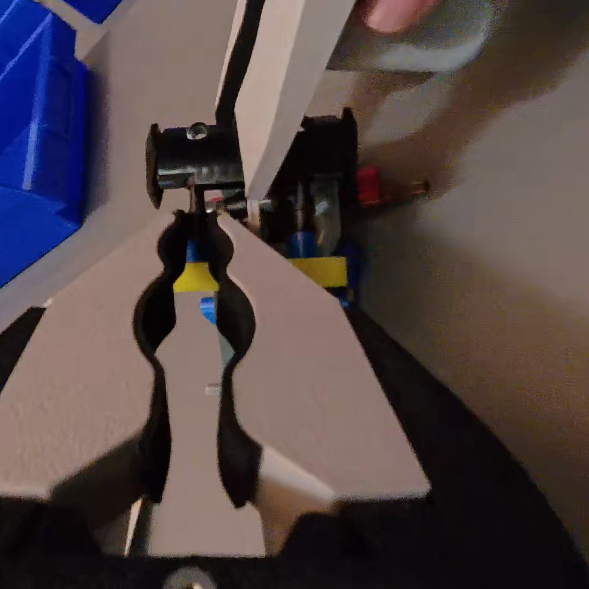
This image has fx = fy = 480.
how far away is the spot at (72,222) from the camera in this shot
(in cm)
About 31.5 cm from the camera.
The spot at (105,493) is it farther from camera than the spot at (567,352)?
No
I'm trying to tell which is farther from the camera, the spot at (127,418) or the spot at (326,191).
Probably the spot at (326,191).
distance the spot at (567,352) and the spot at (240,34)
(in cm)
13.6 cm or so.
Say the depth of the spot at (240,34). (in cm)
The spot at (240,34) sits about 15.5 cm away.
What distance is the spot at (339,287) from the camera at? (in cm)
15.4 cm or so.
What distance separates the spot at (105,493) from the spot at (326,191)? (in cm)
It's about 11.0 cm.
